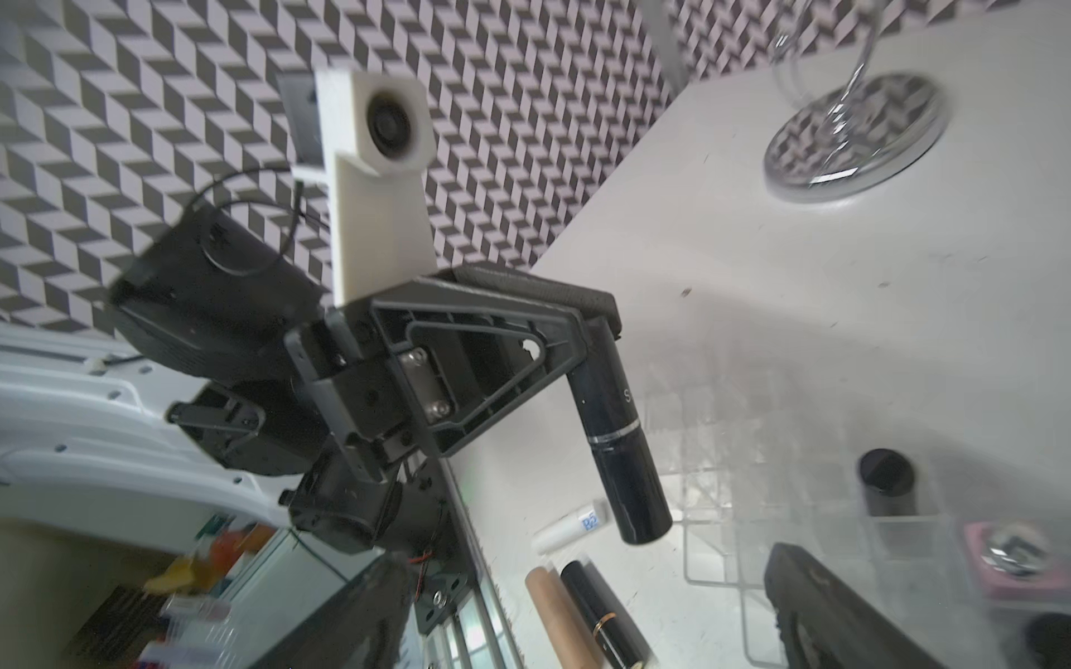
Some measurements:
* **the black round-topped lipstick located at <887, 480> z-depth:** 16.1 centimetres.
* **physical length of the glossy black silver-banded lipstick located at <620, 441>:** 6.3 centimetres.
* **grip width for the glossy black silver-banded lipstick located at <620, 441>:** 1.8 centimetres.
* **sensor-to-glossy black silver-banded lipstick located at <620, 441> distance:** 12.3 centimetres.
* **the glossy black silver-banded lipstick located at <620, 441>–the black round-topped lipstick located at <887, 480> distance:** 12.9 centimetres.
